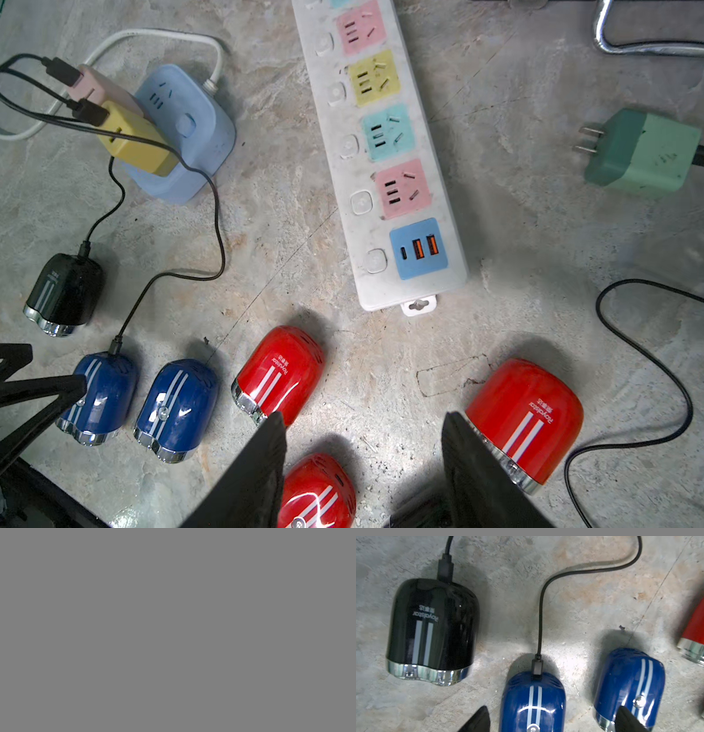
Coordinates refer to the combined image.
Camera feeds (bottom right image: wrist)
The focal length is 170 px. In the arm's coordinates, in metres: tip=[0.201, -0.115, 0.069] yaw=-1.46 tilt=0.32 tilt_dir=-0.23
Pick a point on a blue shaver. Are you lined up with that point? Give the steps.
Blue shaver: at (532, 704)
Where the gripper would land: (544, 662)
Error right in the image ≈ -0.012 m
Error up in the image ≈ -0.019 m
Image right, in the arm's axes = (cos(yaw), sin(yaw)) = (cos(-1.46), sin(-1.46)) = (0.111, -0.994)
Image up, in the arm's axes = (-sin(yaw), cos(yaw)) = (0.994, 0.111)
Move = error right × image right + error up × image up = -0.012 × (0.111, -0.994) + (-0.019) × (0.994, 0.111) = (-0.020, 0.010) m
Goal = tip + move = (0.201, -0.115) + (-0.020, 0.010) = (0.181, -0.105) m
Length of the move = √((-0.020)² + 0.010²) = 0.022 m
Lined up (within 0.02 m)? 0.022 ≥ 0.02, so no
